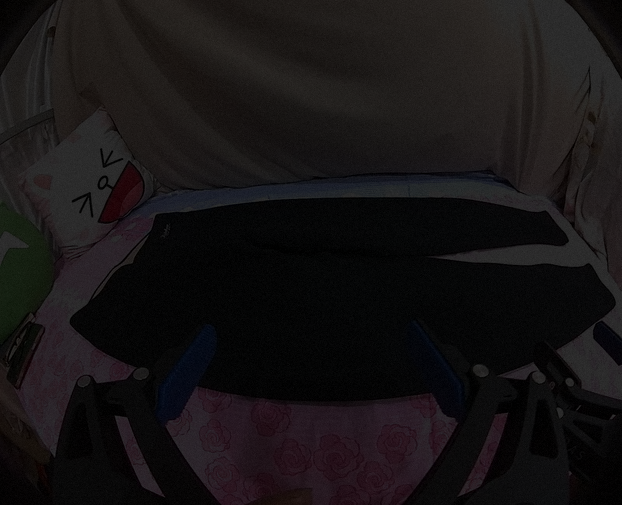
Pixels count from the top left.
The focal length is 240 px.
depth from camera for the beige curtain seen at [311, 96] 35.1 cm
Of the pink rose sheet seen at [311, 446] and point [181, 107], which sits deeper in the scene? Point [181, 107]
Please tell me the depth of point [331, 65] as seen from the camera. 31.2 cm
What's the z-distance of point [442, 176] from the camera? 49.9 cm
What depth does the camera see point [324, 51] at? 29.3 cm
